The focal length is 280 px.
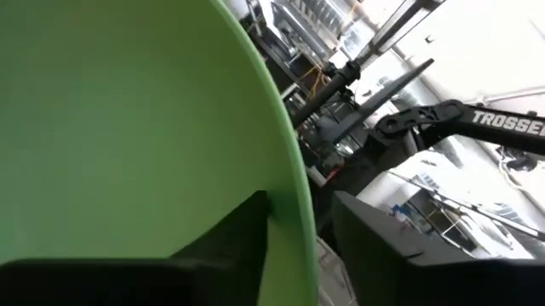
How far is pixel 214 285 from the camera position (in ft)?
0.138

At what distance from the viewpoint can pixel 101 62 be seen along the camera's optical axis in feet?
0.450

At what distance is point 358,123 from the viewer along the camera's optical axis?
1.044 m

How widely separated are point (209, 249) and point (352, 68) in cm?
108.0

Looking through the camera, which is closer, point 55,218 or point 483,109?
point 55,218

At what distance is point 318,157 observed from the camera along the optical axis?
107.5cm

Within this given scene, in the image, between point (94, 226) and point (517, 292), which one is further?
point (94, 226)

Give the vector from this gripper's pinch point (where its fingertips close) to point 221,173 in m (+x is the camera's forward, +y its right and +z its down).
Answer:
(0.027, -0.036, -0.010)

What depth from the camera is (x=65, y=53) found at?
0.135 meters

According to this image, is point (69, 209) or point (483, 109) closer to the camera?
point (69, 209)

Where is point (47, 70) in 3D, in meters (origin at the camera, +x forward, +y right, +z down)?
(0.137, -0.115, -0.043)

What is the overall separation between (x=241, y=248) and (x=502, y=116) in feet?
1.535

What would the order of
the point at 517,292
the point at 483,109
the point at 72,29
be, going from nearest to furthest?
the point at 517,292 → the point at 72,29 → the point at 483,109

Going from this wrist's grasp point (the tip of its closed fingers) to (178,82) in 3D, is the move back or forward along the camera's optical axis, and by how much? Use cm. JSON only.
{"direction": "forward", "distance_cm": 2.3}

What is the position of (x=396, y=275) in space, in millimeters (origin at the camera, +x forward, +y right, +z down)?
(61, 27, 27)

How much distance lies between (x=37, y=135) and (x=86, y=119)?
2.7cm

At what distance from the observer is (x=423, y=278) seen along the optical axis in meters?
0.052

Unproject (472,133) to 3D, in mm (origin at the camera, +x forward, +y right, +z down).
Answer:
(407, 294, -34)

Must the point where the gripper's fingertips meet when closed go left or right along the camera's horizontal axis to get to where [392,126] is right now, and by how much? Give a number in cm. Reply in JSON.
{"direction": "right", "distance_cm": 18.3}

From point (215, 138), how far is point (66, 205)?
0.315 ft

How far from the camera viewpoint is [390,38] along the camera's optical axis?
8.770 ft

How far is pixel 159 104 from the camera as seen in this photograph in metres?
0.140

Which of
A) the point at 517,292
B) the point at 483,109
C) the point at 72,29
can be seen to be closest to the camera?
the point at 517,292

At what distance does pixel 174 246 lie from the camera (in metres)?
0.144

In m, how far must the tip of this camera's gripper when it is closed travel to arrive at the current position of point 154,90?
0.092

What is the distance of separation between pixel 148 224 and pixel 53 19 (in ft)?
0.360

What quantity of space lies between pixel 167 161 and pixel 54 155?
0.208 ft
